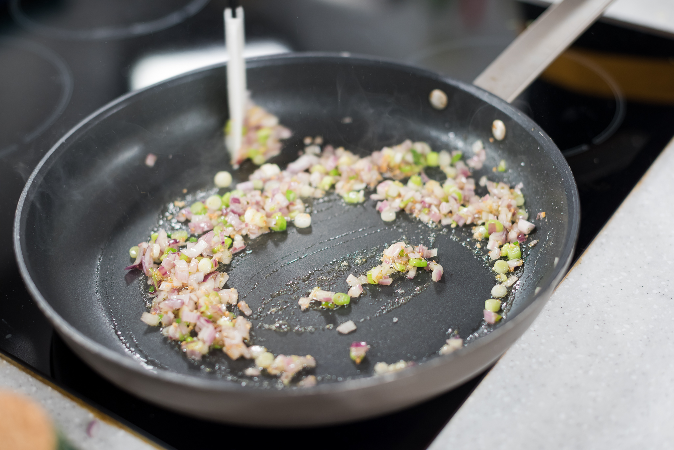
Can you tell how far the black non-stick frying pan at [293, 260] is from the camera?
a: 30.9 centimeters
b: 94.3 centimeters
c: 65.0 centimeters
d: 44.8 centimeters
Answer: d
